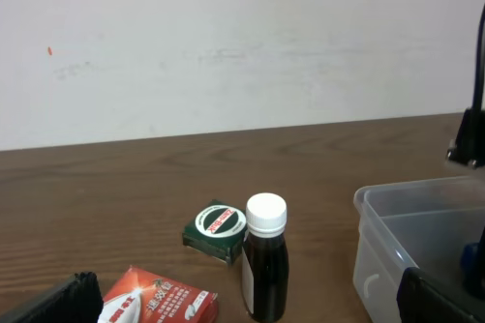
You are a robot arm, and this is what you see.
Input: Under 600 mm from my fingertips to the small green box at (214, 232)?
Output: Yes.
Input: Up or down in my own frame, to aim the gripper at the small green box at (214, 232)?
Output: down
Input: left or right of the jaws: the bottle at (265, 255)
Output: right
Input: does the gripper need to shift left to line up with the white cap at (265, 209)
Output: No.
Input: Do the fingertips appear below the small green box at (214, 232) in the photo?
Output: Yes.
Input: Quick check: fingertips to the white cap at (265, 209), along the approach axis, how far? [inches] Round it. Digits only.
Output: 5
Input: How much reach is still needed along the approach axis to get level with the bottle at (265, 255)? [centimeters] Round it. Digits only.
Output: 11
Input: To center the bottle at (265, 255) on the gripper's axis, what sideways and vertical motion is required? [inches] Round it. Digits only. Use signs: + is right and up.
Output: [1, -3]
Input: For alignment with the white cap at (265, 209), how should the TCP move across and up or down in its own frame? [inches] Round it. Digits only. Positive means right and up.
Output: [1, -2]
